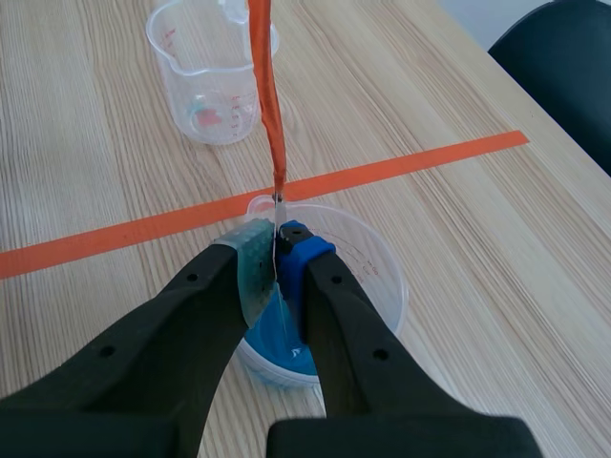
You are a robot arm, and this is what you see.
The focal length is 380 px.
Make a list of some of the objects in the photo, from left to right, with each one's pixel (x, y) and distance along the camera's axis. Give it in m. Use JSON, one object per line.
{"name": "orange tape strip", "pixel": [75, 247], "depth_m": 0.257}
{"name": "clear plastic measuring cup", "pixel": [201, 48], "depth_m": 0.317}
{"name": "black chair", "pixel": [559, 52], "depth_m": 0.493}

